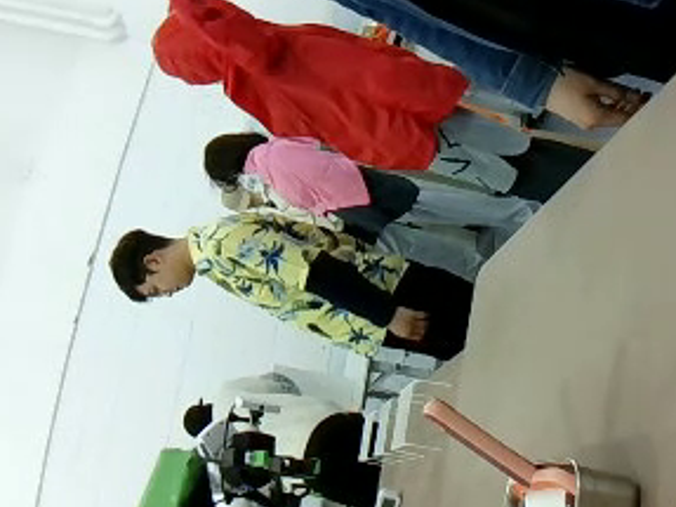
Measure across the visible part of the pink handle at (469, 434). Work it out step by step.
True size ≈ 10.8 cm
Endpoints: (426, 404), (530, 477)
Size in pixels = √((530 − 426)² + (477 − 404)²) = 127 px
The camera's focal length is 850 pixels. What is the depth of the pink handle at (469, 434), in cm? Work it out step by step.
Distance from the camera = focal length × true size / size in pixels = 850 × 10.8 / 127 = 72.3 cm
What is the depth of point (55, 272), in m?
4.297
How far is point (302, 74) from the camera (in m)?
2.388
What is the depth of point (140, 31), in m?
4.561
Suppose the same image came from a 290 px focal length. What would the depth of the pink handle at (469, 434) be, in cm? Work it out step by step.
Distance from the camera = focal length × true size / size in pixels = 290 × 10.8 / 127 = 24.7 cm
